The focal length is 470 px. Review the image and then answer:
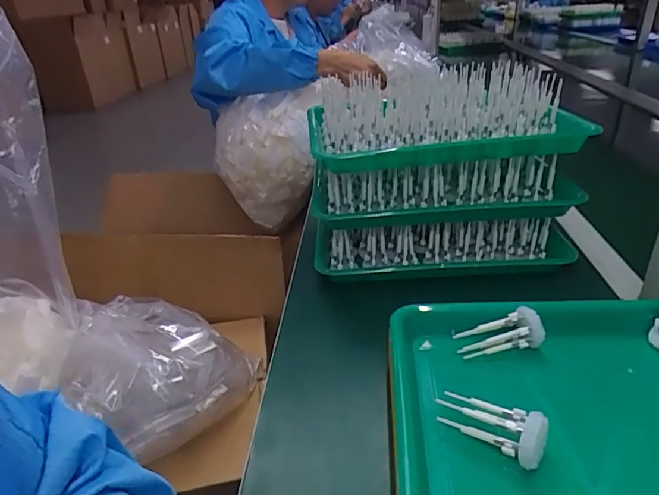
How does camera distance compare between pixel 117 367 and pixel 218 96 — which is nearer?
pixel 117 367

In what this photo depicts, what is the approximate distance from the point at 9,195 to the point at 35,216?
61 millimetres

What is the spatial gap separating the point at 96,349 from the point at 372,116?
19.06 inches

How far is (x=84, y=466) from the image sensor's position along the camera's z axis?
0.322 meters

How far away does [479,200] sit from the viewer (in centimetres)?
58.6

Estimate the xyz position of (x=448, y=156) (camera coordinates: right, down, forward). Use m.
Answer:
(0.132, -0.101, 0.530)

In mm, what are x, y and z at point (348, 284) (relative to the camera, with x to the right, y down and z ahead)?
(25, 47, 609)

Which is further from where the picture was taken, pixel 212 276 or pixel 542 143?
pixel 212 276

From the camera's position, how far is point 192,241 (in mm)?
916

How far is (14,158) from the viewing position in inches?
21.93

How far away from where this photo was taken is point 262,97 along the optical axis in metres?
1.008

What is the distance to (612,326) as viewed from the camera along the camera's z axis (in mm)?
457

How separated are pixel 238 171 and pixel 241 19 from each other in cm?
42.5

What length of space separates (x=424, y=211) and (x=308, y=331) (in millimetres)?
195

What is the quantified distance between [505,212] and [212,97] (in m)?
0.727

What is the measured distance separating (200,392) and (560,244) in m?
0.512

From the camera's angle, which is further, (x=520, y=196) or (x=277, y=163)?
(x=277, y=163)

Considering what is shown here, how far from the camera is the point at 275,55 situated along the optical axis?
942mm

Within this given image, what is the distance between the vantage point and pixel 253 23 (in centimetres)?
117.8

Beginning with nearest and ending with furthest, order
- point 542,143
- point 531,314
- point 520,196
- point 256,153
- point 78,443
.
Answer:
1. point 78,443
2. point 531,314
3. point 542,143
4. point 520,196
5. point 256,153

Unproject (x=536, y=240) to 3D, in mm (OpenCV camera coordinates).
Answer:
(269, -10, 619)

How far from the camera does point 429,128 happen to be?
61.0 cm

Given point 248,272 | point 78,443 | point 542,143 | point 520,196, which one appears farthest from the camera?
point 248,272
